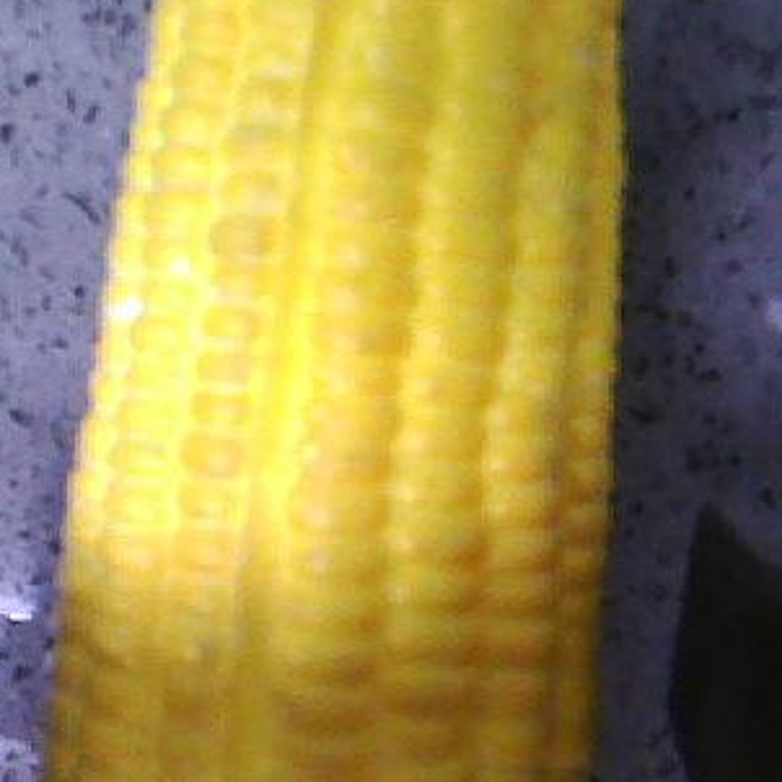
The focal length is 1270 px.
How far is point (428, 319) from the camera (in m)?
0.105
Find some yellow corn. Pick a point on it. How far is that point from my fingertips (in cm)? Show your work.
Where the fingertips would meet: pixel (317, 656), depth ≈ 11.7 cm
Yellow corn: pixel (340, 506), depth ≈ 10.3 cm
Forward = object depth - fingertip depth = 10.3 - 11.7 = -1.4 cm
Right of the fingertips ≈ 0.2 cm
Down from the fingertips ≈ -1.6 cm
Total distance = √(forward² + right² + down²) = √((-1.4)² + 0.2² + (-1.6)²) = 2.1 cm
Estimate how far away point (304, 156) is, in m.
0.107
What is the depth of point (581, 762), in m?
0.112
